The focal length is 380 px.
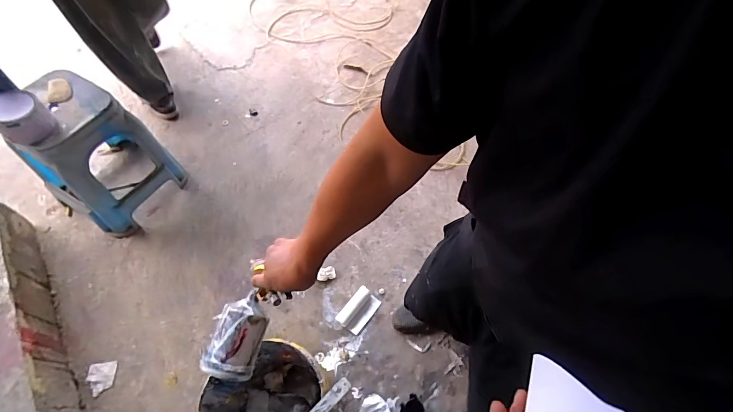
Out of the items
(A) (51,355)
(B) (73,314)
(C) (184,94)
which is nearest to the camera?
(A) (51,355)

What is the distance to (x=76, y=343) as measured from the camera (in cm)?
135.5

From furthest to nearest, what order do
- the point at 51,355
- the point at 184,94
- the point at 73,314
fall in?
the point at 184,94
the point at 73,314
the point at 51,355

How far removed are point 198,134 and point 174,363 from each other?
0.979 metres

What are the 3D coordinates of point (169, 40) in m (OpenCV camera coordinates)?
(-1.020, -0.855, 2.019)

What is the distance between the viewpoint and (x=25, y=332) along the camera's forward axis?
118.6 centimetres

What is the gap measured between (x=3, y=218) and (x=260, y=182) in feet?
2.877

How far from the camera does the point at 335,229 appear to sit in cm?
53.4

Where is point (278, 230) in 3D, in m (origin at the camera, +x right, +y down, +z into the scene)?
(-0.353, 0.099, 1.536)

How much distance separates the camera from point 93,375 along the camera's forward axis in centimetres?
130.0

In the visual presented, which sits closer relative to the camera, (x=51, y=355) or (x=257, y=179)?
(x=51, y=355)

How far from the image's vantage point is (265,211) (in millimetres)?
1533

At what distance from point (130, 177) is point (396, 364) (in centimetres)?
138.7

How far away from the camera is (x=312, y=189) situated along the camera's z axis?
1.547 meters

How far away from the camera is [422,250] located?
1.584m

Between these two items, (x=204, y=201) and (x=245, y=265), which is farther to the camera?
(x=204, y=201)

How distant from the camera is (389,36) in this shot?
6.999 feet

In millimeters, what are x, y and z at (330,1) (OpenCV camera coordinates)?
(-208, -1180, 2223)

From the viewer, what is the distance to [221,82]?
1.965m

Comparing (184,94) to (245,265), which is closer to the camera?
(245,265)

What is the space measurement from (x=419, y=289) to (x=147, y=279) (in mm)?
1137

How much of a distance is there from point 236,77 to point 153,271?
1047 millimetres

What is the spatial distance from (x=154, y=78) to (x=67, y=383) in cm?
125.5
